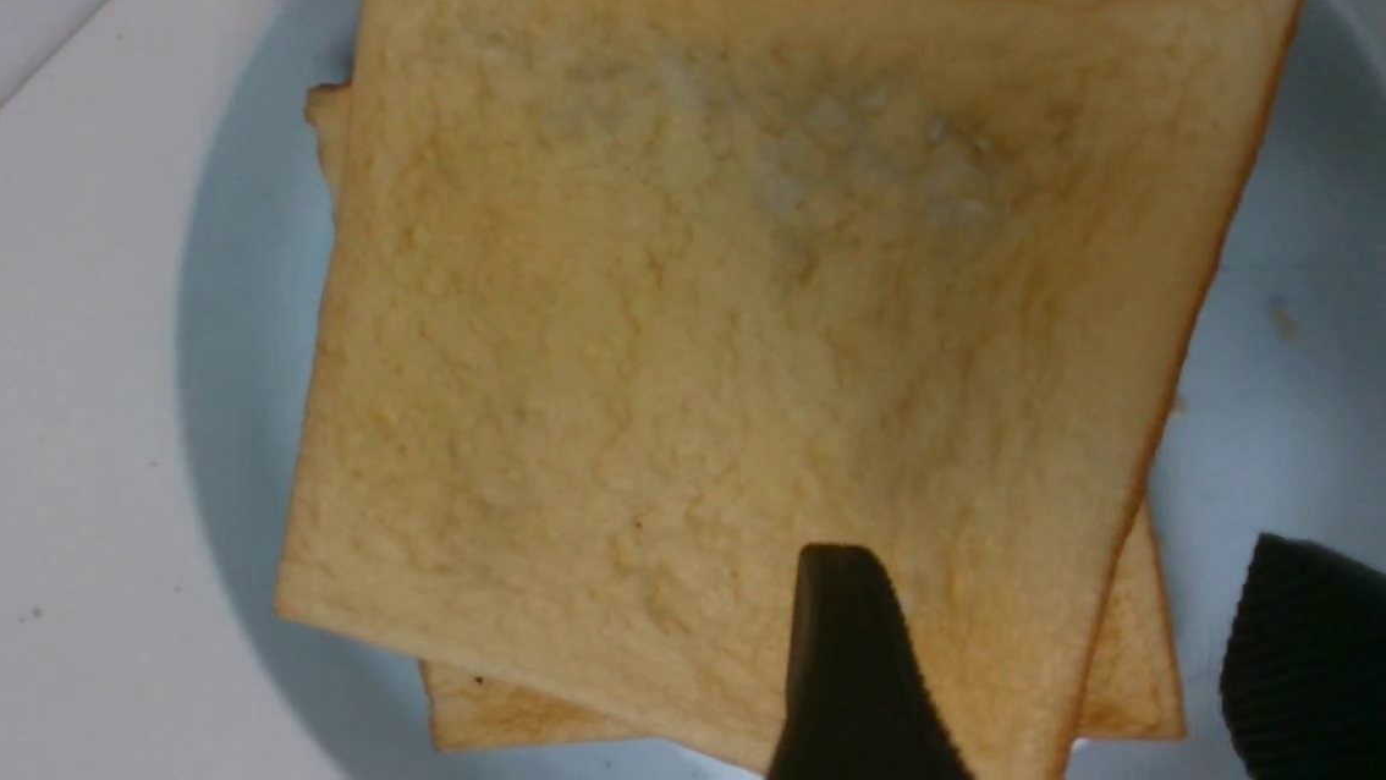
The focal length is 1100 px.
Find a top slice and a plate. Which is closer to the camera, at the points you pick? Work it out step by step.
Top slice: at (769, 303), depth ≈ 16.2 cm
Plate: at (246, 303), depth ≈ 19.5 cm
Compare the depths: 16.2 < 19.5
Closer to the camera: top slice
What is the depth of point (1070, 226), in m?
0.14
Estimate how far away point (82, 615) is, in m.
0.23
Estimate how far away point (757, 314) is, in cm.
16.3
